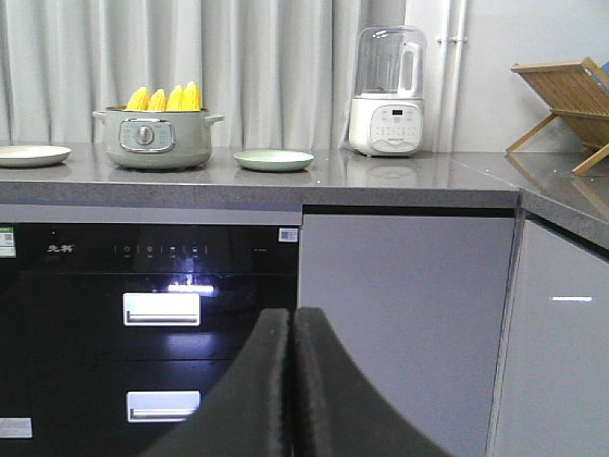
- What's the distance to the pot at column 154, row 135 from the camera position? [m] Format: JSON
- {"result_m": 1.172}
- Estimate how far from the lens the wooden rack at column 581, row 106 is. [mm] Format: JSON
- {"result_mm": 1487}
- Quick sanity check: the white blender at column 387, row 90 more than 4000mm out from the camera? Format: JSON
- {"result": false}
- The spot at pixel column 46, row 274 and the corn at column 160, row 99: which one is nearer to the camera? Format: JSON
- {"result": "spot at pixel column 46, row 274"}
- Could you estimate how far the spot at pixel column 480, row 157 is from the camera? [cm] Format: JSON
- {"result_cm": 163.9}
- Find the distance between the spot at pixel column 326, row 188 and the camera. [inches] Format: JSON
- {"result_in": 44.5}
